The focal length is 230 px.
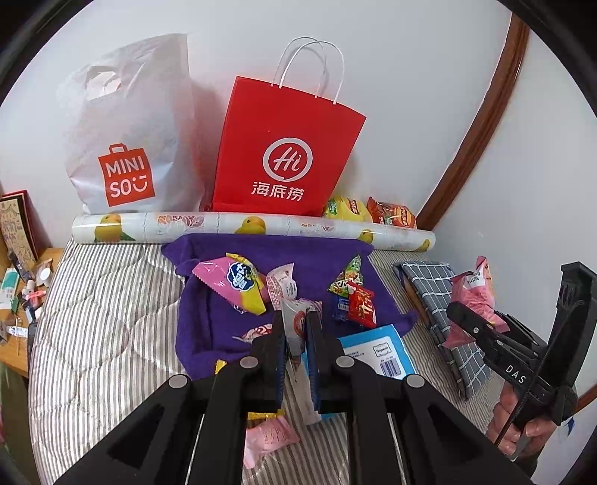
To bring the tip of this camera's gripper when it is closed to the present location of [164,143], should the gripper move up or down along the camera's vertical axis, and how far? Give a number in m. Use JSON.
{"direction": "up", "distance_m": 0.197}

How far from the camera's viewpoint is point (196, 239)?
1.101 ft

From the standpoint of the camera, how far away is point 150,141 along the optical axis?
0.24 metres

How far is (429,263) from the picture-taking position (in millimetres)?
525

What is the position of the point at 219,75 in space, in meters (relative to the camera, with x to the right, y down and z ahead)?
(-0.135, -0.331, 0.298)

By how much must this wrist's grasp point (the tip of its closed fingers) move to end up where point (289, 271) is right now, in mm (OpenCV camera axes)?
(-7, -18, 203)

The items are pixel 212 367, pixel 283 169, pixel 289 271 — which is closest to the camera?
pixel 212 367

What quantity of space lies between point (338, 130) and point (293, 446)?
0.46 meters

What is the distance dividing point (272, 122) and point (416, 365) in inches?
18.37

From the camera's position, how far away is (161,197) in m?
0.31

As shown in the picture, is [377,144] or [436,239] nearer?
[377,144]

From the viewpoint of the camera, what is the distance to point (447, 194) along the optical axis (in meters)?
0.63

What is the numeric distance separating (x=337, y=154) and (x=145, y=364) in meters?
0.44

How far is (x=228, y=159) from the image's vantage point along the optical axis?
33.4cm

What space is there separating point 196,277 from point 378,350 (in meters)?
0.25

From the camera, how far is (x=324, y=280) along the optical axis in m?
0.40

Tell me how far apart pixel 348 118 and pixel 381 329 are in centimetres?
33.8

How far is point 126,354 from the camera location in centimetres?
20.9

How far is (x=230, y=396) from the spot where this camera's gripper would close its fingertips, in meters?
0.08

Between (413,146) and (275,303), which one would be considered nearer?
(275,303)

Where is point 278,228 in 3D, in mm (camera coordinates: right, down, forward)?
(-28, -54, 396)

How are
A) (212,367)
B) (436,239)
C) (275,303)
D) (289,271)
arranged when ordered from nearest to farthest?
(212,367), (275,303), (289,271), (436,239)

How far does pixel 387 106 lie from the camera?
0.42m

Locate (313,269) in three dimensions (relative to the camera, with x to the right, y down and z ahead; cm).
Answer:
(3.4, 1.7, 41.6)

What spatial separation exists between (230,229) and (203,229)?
4.4 cm

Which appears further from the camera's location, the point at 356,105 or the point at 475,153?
the point at 475,153

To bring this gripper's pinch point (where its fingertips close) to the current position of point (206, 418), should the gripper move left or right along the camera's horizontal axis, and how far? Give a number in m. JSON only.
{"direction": "left", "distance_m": 0.023}
